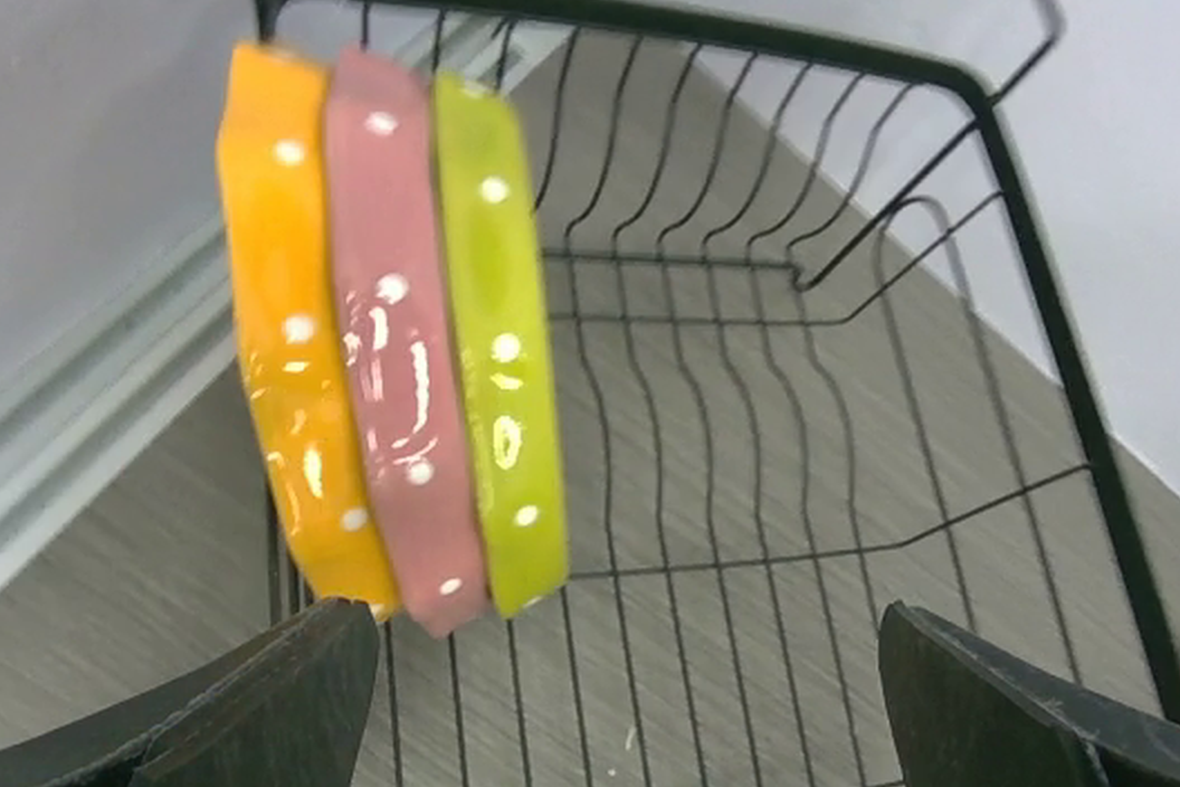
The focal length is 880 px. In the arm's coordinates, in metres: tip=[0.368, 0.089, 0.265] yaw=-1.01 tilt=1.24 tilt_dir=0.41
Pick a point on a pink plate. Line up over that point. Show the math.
Pink plate: at (392, 318)
Going straight down, the gripper lands at: (396, 741)
Error right in the image ≈ -0.037 m
Error up in the image ≈ 0.088 m
Image right, in the arm's axes = (cos(yaw), sin(yaw)) = (cos(-1.01), sin(-1.01)) = (0.532, -0.847)
Image up, in the arm's axes = (-sin(yaw), cos(yaw)) = (0.847, 0.532)
Move = error right × image right + error up × image up = -0.037 × (0.532, -0.847) + 0.088 × (0.847, 0.532) = (0.055, 0.078) m
Goal = tip + move = (0.368, 0.089) + (0.055, 0.078) = (0.423, 0.167) m
Distance to move = √(0.055² + 0.078²) = 0.095 m
Already lined up (within 0.02 m)? 0.095 ≥ 0.02, so no
